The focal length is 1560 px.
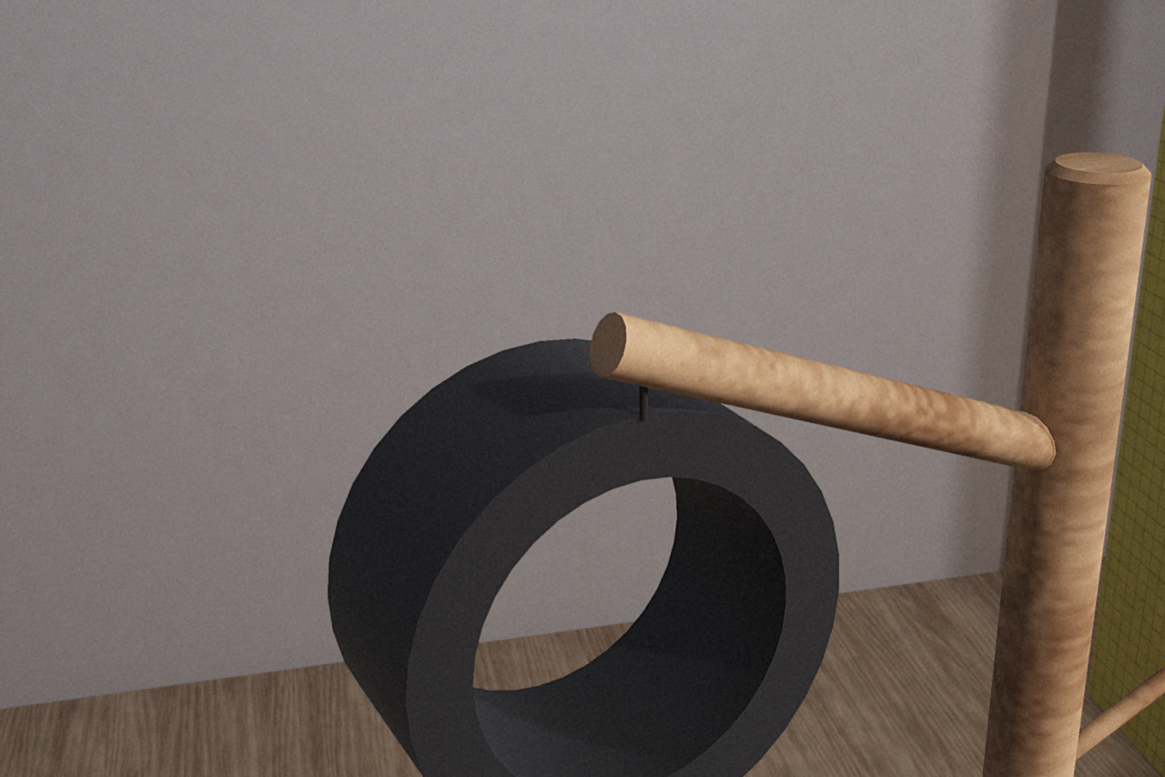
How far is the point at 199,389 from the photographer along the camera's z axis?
2.492 meters

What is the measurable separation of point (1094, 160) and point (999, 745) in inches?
5.91

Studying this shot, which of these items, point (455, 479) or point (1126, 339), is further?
point (1126, 339)

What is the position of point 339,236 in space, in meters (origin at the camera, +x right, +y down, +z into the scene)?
(-0.380, -0.239, 2.454)

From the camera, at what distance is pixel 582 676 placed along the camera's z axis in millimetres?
388

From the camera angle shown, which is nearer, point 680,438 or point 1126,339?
point 680,438

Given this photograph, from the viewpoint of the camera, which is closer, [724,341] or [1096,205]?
[724,341]

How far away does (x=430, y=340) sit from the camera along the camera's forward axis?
2.554m

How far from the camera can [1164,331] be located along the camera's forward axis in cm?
228.8

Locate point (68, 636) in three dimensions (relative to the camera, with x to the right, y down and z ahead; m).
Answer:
(-0.852, 0.411, 2.594)

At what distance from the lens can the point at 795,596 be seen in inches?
13.77

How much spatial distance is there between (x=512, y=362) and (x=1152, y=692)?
0.661ft

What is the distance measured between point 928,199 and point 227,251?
117.5 cm

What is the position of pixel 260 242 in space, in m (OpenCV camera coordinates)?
(-0.499, -0.227, 2.428)

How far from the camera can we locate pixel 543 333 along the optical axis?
2.598m

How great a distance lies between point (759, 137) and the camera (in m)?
2.562

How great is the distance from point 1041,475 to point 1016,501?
12 millimetres

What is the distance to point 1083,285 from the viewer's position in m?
0.345

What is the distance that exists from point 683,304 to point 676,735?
90.36 inches

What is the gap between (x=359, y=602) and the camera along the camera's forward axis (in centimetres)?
33.0

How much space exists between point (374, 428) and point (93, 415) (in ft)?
1.459
